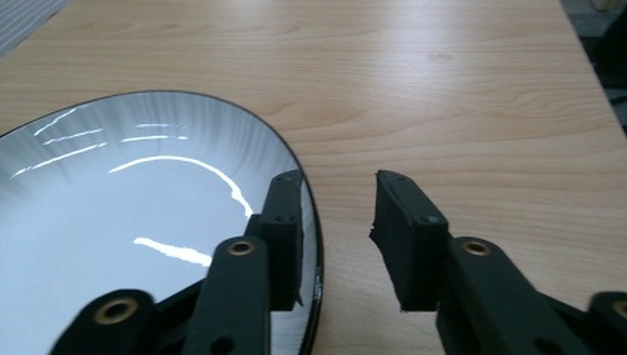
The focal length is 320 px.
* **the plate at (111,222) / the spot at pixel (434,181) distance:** 7 inches.
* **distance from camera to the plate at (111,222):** 6 inches.
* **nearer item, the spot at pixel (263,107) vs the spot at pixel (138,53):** The spot at pixel (263,107).
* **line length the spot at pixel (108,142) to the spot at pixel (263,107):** 4 inches.
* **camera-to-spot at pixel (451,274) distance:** 3 inches.
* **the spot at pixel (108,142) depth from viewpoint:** 7 inches.
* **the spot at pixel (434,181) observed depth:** 7 inches.
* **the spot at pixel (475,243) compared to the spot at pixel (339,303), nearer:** The spot at pixel (475,243).
